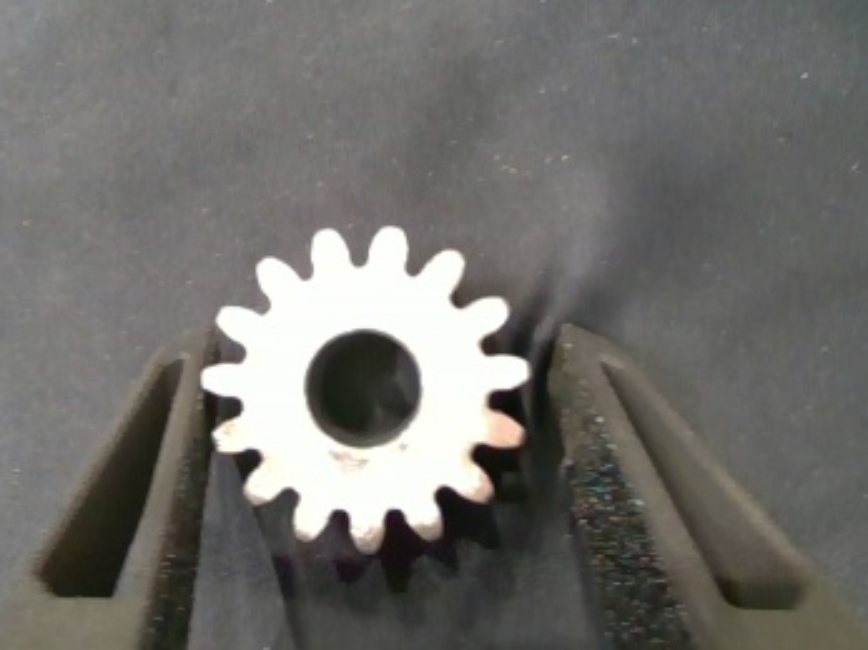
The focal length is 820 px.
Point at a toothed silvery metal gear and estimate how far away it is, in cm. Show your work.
Pixel: (362, 382)
Edges: (331, 231), (395, 508)
Span in pixels = sqrt((395 - 331)**2 + (508 - 231)**2) = 284 px
Physical span ~ 3.8 cm
Distance from the camera = focal length * physical span / span in pixels = 820 * 3.8 / 284 = 11.0 cm
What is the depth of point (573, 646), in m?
0.12
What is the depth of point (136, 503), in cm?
9.2
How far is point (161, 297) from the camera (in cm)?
12.9
